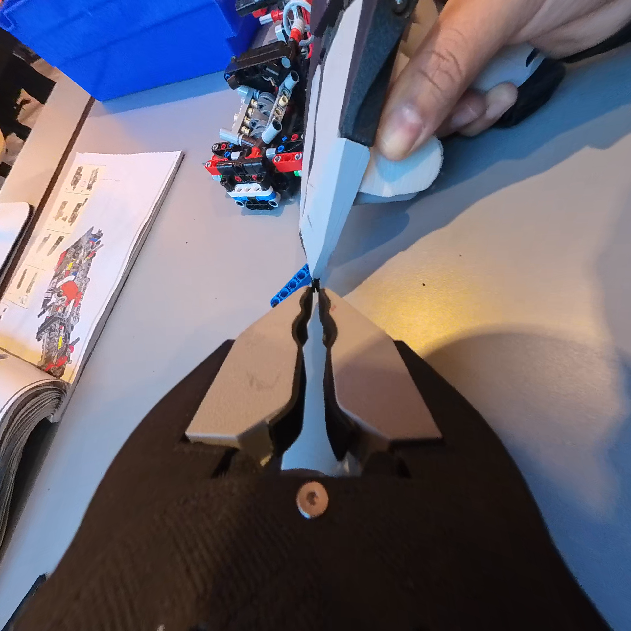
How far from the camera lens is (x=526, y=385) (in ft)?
0.389

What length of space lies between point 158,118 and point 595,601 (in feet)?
1.590

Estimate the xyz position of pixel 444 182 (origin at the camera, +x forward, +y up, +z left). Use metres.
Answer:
(0.160, 0.080, -0.078)

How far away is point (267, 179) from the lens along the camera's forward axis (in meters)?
0.178

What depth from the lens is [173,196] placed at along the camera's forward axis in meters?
0.255

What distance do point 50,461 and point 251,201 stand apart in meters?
0.262

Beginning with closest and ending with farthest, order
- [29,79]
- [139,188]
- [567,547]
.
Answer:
[567,547] → [139,188] → [29,79]

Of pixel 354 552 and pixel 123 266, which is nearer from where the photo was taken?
pixel 354 552

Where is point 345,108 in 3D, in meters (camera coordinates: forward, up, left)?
(0.094, 0.073, -0.011)

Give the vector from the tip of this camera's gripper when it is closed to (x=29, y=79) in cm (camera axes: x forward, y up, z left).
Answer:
(129.3, 127.3, 156.2)

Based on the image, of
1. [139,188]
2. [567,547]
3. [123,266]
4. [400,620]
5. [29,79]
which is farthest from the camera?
[29,79]

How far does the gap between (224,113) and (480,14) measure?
0.247 meters

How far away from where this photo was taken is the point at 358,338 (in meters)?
0.097

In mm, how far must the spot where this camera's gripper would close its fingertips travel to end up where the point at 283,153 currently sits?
98

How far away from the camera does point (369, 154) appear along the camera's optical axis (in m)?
0.104

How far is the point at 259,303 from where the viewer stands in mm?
184

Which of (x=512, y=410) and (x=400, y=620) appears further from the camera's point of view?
(x=512, y=410)

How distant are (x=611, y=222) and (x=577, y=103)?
7.5 centimetres

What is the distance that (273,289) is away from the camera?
7.21 inches

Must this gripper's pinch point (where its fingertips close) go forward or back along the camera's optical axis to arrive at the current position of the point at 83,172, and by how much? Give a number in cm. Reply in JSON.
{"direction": "forward", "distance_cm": 17.4}

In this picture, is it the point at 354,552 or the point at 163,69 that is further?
the point at 163,69

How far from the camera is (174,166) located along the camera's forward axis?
0.261m

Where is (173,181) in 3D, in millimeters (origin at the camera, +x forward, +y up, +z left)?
(263, 133, 141)

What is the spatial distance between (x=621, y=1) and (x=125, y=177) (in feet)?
1.245

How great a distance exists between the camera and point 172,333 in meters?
0.205

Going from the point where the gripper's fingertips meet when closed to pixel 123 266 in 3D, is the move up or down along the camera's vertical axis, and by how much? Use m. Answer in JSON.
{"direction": "up", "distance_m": 0.030}
